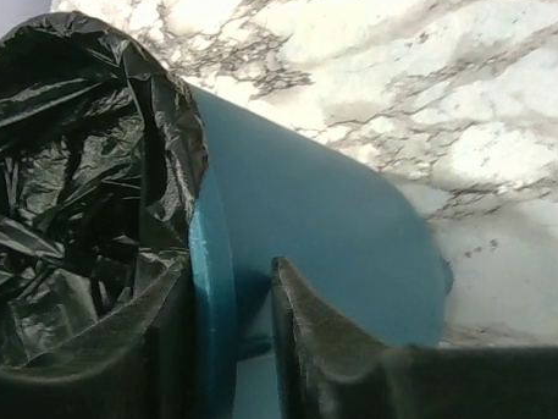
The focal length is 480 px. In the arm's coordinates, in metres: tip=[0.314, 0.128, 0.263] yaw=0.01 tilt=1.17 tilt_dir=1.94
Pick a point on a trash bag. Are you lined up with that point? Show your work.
Trash bag: pixel (61, 165)
Where the gripper would land if lowered vertically: (346, 269)
Offset right in the picture ≈ -0.133 m
Offset up in the picture ≈ 0.057 m
Picture right, in the arm's axes = (cos(yaw), sin(yaw)) = (cos(0.01), sin(0.01)) = (1.000, 0.010)
Picture up, in the arm's axes = (-sin(yaw), cos(yaw)) = (-0.010, 1.000)
Move = offset right × picture right + offset up × picture up = -0.133 × (1.000, 0.010) + 0.057 × (-0.010, 1.000) = (-0.134, 0.056) m
Goal = tip + move = (0.314, 0.128) + (-0.134, 0.056) = (0.180, 0.184) m
Length of the move = √((-0.134)² + 0.056²) = 0.145 m
Lined up (within 0.02 m)? 0.145 ≥ 0.02, so no
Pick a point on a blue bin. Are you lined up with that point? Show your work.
Blue bin: pixel (281, 196)
Where the gripper would land if lowered vertically: (346, 269)
Offset right in the picture ≈ 0.001 m
Offset up in the picture ≈ 0.025 m
Picture right, in the arm's axes = (cos(yaw), sin(yaw)) = (cos(0.01), sin(0.01)) = (1.000, 0.010)
Picture up, in the arm's axes = (-sin(yaw), cos(yaw)) = (-0.010, 1.000)
Move = offset right × picture right + offset up × picture up = 0.001 × (1.000, 0.010) + 0.025 × (-0.010, 1.000) = (0.001, 0.025) m
Goal = tip + move = (0.314, 0.128) + (0.001, 0.025) = (0.315, 0.153) m
Length of the move = √(0.001² + 0.025²) = 0.025 m
Lined up (within 0.02 m)? 0.025 ≥ 0.02, so no
